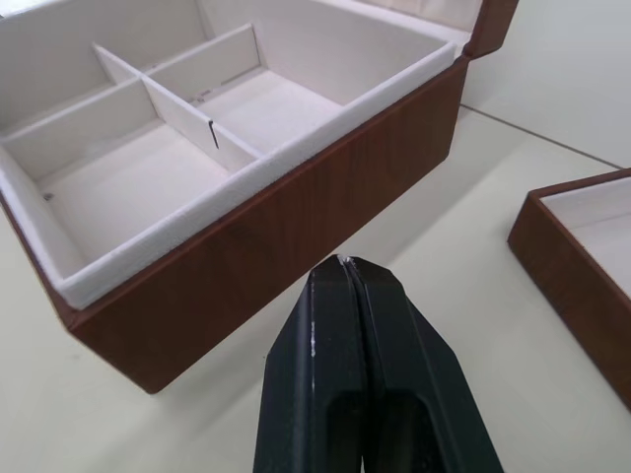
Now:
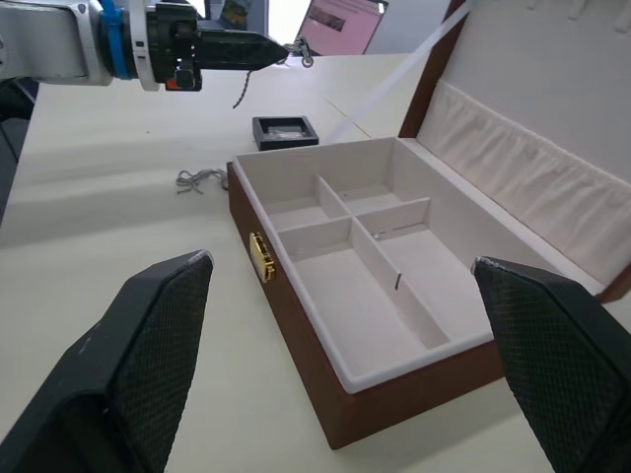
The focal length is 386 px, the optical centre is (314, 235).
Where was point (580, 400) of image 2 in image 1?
on the gripper
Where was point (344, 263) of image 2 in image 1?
[155, 145]
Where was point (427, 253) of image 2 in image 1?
[268, 97]
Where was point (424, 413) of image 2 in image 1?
[284, 293]
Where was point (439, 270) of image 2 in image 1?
[285, 111]
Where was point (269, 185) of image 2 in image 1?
[26, 80]
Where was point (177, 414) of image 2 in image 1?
on the gripper
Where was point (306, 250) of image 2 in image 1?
[96, 146]
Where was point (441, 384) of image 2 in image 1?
[275, 242]
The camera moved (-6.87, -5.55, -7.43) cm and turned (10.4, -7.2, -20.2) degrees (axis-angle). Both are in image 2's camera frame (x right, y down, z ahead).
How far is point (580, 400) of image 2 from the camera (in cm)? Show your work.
In image 1: it moves with the camera, so can't triangulate
Depth by eye ≈ 6.5 cm
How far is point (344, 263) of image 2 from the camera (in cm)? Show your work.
In image 1: (155, 145)
Lens distortion: small
Corrected for the turn = (155, 145) rotated by (-10.4, 7.2, 20.2) degrees = (238, 180)
Shift in x = 238 - 344 = -106 px
Pixels from centre = 238 - 314 = -76 px
Depth = (focal length * move right - pixels from centre * move ahead) / shift = (386 * (-6.87) - (-76) * (-7.43)) / (-106) = (-2651.82 - 564.68) / (-106) = -3216.5 / (-106) = 30.3 cm
